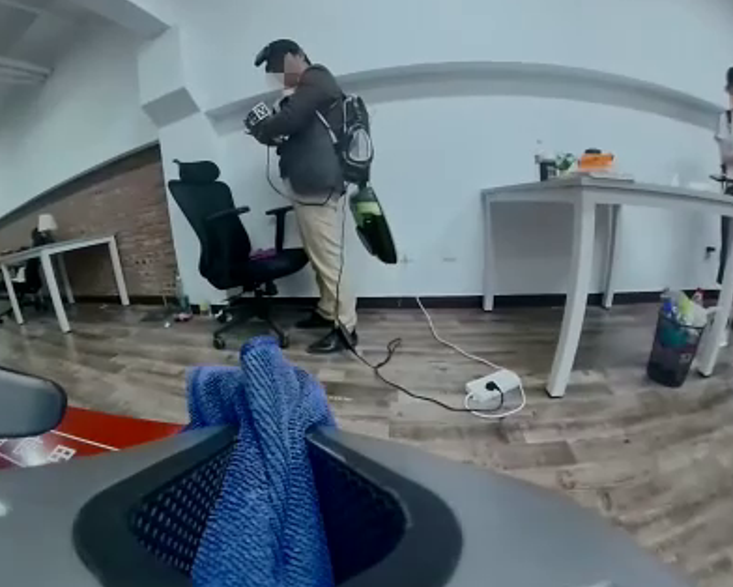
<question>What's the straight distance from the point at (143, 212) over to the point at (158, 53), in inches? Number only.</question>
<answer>49.6</answer>
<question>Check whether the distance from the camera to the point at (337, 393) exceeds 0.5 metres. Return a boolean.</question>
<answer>true</answer>
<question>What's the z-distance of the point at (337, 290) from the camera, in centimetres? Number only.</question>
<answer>129.0</answer>
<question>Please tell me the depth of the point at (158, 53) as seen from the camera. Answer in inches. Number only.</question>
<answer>45.6</answer>
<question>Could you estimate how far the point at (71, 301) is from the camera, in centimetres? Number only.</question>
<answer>209.5</answer>
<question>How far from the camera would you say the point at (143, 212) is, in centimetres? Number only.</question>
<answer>180.9</answer>
